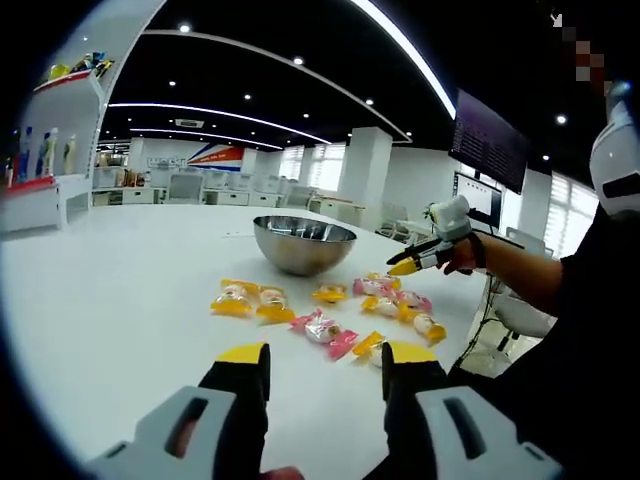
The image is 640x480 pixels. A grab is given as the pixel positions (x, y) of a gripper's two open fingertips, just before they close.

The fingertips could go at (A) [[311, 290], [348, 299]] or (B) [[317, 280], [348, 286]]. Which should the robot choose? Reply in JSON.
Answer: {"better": "A", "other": "misses"}

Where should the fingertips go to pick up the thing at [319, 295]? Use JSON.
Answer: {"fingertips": [[313, 290], [347, 298]]}

